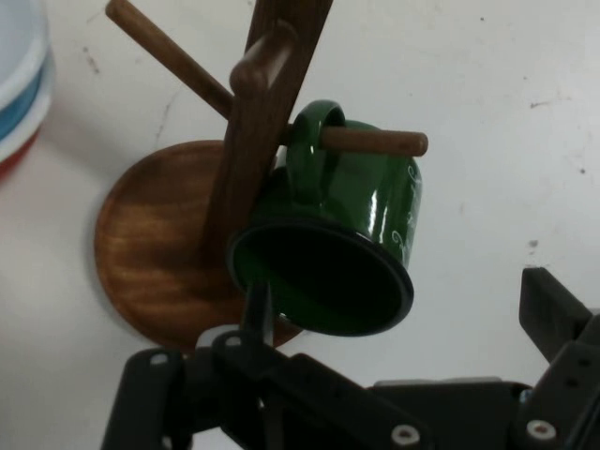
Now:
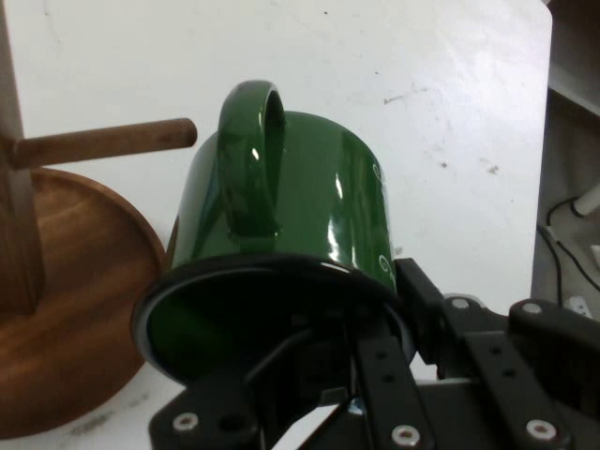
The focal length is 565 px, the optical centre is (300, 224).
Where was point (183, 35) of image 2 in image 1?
[356, 29]
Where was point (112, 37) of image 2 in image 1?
hidden
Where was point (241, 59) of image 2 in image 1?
[404, 55]
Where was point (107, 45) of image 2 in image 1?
hidden
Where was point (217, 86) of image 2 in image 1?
[382, 77]
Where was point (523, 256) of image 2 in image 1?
out of view
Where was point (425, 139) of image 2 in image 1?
[566, 145]
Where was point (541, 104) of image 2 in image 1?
out of view
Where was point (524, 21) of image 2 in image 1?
out of view
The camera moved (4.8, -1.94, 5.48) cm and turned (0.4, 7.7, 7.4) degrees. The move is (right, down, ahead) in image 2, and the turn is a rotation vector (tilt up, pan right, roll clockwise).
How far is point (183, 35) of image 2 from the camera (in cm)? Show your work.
In image 1: (356, 29)
Lens distortion: small
Corrected for the turn = (356, 29) rotated by (-0.4, -7.7, -7.4) degrees = (255, 33)
Shift in x = 255 − 183 = 72 px
Pixels from centre = 255 − 300 = -45 px
Depth = (focal length × move right − pixels from centre × move ahead) ÷ shift = (565 × 4.8 − (-45) × 5.48) ÷ 72 = (2712 − (-246.6)) ÷ 72 = 2958.6 ÷ 72 = 41.1 cm
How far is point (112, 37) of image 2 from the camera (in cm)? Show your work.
In image 1: hidden, so can't triangulate
Depth by eye ≈ 39.2 cm
